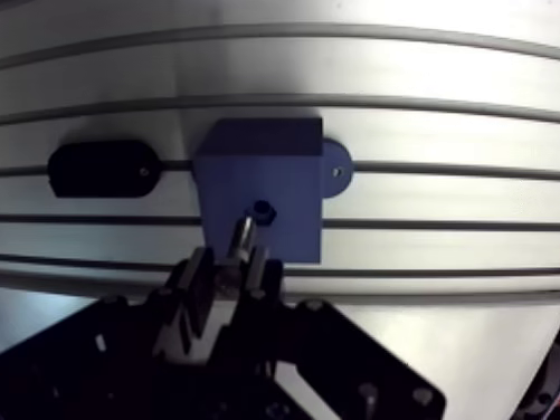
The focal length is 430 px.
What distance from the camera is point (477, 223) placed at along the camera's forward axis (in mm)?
332

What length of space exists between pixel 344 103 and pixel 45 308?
36.9 cm

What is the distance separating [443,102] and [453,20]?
6.2cm

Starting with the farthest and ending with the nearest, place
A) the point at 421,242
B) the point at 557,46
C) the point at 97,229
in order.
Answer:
the point at 97,229 → the point at 421,242 → the point at 557,46

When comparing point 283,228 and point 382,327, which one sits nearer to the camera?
point 283,228

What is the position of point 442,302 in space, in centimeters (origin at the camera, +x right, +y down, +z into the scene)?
(14.7, 8.4, 36.4)

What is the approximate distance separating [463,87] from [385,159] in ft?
0.258

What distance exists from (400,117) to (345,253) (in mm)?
122

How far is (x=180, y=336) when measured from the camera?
0.132m

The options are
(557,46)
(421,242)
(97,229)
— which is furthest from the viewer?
(97,229)

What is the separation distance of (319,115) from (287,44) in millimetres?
55

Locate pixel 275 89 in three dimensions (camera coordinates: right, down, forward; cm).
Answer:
(-0.4, -8.3, 28.8)

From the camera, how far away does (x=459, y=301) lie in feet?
1.188

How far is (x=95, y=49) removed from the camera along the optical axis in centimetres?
28.4

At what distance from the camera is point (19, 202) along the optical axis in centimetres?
35.6

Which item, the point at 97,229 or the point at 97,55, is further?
the point at 97,229

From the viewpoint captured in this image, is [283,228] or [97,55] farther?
[97,55]

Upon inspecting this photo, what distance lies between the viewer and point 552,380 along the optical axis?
0.393 meters

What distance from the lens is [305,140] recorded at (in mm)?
260

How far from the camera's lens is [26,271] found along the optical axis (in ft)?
1.313

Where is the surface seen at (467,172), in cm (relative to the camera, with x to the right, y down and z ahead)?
(14.5, -3.0, 30.9)

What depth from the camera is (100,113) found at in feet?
1.013

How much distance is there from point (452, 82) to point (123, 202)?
0.901 feet
